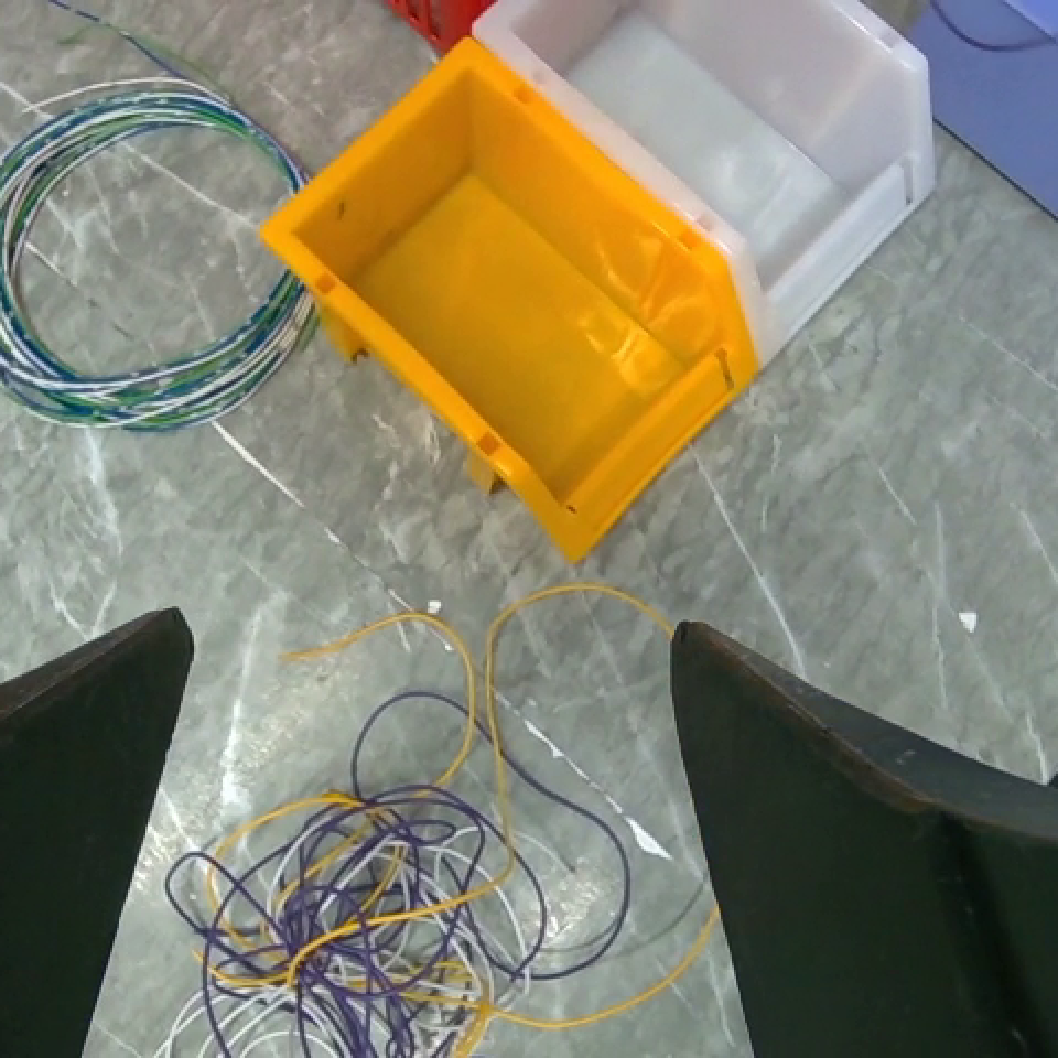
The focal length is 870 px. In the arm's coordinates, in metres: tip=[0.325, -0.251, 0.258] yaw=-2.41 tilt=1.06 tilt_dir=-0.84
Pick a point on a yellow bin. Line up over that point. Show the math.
Yellow bin: at (474, 252)
Where the gripper would land: (446, 668)
Gap right in the picture ~ 0.010 m
Gap up in the picture ~ 0.197 m
Picture right, in the arm's axes = (cos(yaw), sin(yaw)) = (cos(-2.41), sin(-2.41)) = (-0.744, -0.668)
Picture up, in the arm's axes = (-sin(yaw), cos(yaw)) = (0.668, -0.744)
Move = gap right * picture right + gap up * picture up = 0.010 * (-0.744, -0.668) + 0.197 * (0.668, -0.744) = (0.124, -0.153) m
Target = tip + move = (0.325, -0.251) + (0.124, -0.153) = (0.449, -0.404) m
Distance to move = sqrt(0.124**2 + (-0.153)**2) = 0.197 m
Lined up to begin with (within 0.02 m)? 0.197 >= 0.02, so no
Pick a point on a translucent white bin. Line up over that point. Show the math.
Translucent white bin: at (774, 120)
Where the gripper would land: (446, 668)
Gap right in the picture ~ 0.154 m
Gap up in the picture ~ 0.263 m
Picture right, in the arm's axes = (cos(yaw), sin(yaw)) = (cos(-2.41), sin(-2.41)) = (-0.744, -0.668)
Picture up, in the arm's axes = (-sin(yaw), cos(yaw)) = (0.668, -0.744)
Move = gap right * picture right + gap up * picture up = 0.154 * (-0.744, -0.668) + 0.263 * (0.668, -0.744) = (0.061, -0.299) m
Target = tip + move = (0.325, -0.251) + (0.061, -0.299) = (0.386, -0.550) m
Distance to move = sqrt(0.061**2 + (-0.299)**2) = 0.305 m
Lined up to begin with (within 0.02 m)? 0.305 >= 0.02, so no
